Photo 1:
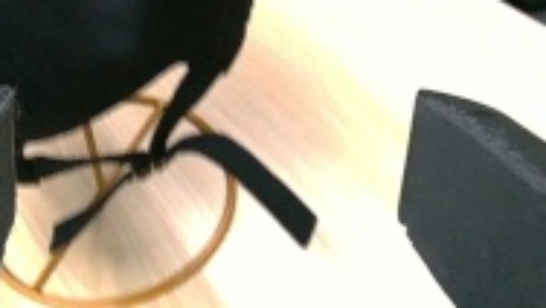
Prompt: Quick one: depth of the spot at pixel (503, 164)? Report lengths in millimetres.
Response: ~83 millimetres

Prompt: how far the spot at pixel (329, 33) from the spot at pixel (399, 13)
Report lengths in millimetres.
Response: ~56 millimetres

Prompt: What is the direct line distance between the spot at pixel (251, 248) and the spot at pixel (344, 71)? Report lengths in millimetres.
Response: ~152 millimetres

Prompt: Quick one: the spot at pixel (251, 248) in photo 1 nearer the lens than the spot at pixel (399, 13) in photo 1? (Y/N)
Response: Y

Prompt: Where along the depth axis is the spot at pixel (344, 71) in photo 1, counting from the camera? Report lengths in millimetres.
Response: ~447 millimetres

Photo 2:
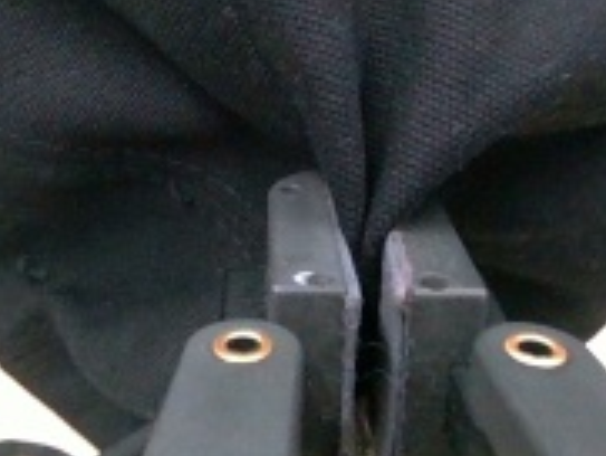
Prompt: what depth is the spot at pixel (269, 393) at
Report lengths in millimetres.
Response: ~63 millimetres

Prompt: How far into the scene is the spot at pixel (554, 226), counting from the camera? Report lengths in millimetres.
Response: ~108 millimetres

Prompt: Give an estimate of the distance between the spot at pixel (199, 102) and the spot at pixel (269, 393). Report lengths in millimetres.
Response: ~51 millimetres

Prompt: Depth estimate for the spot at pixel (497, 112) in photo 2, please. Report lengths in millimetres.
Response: ~81 millimetres

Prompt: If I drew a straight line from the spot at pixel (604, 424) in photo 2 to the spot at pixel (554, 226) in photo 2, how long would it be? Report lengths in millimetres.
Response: ~52 millimetres

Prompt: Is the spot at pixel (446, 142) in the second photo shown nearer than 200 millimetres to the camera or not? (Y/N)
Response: Y

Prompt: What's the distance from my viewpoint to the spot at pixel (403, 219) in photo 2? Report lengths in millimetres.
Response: ~86 millimetres

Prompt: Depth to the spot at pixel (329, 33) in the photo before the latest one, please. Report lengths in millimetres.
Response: ~472 millimetres

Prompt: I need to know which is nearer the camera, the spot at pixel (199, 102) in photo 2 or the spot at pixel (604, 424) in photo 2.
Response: the spot at pixel (604, 424) in photo 2

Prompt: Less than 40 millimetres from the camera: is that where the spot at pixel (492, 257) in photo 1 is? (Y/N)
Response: N

